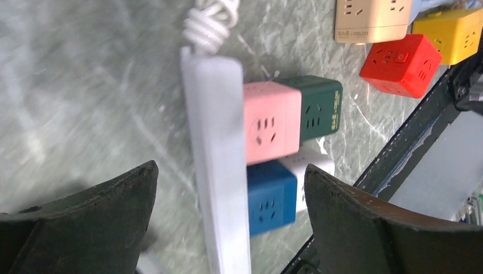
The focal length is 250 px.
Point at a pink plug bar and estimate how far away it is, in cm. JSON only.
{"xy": [272, 99], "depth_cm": 20.1}
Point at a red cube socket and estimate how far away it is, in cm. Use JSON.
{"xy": [403, 61], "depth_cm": 28.5}
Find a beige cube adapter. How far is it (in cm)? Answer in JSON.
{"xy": [371, 20], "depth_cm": 24.2}
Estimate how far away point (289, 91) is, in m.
0.207
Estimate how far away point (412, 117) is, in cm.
42.9
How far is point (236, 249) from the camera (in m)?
0.215
